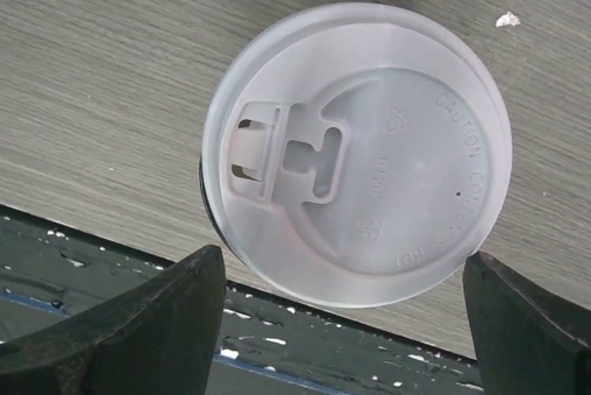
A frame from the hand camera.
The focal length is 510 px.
I'm wondering whether the white lid at (x=357, y=153) is less wide than 12 cm. (Y/N)
Answer: Y
What is the depth value of the white lid at (x=357, y=153) in centimetres? A rough figure will do.
Answer: 13
